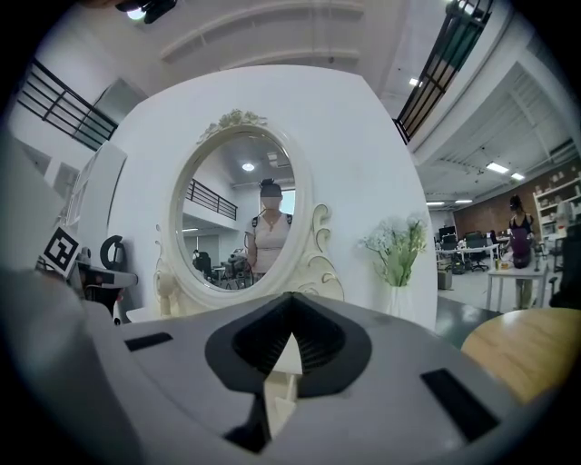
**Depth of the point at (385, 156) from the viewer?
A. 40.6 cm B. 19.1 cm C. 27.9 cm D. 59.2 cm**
A. 40.6 cm

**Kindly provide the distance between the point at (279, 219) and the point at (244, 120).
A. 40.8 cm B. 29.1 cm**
A. 40.8 cm

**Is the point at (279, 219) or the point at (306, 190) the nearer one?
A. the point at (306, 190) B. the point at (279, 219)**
A. the point at (306, 190)

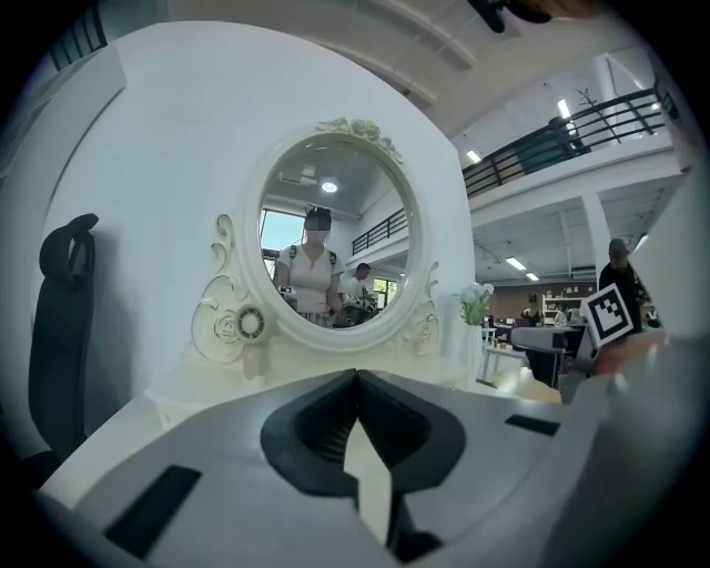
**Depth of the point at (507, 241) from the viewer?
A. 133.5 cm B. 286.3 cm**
B. 286.3 cm

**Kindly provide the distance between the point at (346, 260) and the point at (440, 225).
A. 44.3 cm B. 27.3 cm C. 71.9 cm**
A. 44.3 cm

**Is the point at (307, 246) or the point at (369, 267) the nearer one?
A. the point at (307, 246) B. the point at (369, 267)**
A. the point at (307, 246)

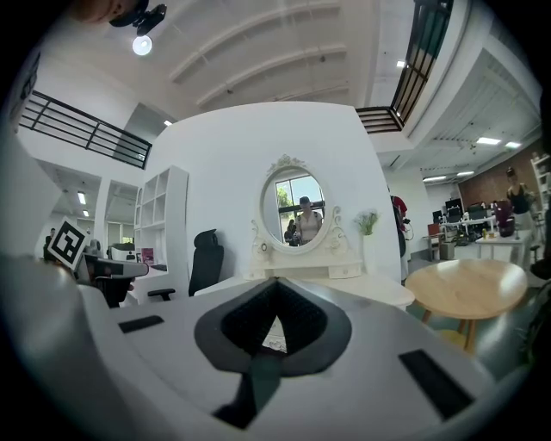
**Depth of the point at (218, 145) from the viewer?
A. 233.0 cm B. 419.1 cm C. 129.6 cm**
C. 129.6 cm

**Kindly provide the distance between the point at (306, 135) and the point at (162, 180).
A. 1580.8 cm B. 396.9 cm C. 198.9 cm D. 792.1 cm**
C. 198.9 cm

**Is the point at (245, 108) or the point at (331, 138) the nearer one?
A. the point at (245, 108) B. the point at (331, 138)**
B. the point at (331, 138)

